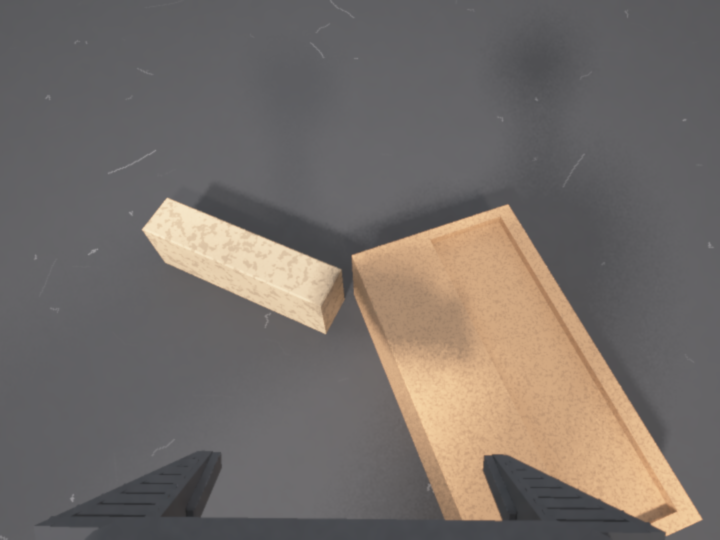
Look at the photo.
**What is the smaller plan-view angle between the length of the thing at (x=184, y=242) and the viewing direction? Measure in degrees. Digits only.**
63

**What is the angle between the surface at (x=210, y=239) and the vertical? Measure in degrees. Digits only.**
90

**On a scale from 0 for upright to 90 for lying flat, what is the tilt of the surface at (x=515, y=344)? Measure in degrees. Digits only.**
90

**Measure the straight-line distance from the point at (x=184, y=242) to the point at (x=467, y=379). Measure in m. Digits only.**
0.16

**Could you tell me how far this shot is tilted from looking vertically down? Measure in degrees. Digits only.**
28

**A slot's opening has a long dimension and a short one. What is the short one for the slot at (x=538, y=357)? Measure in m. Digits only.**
0.04

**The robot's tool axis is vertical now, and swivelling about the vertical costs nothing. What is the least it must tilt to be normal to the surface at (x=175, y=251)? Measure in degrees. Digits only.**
90

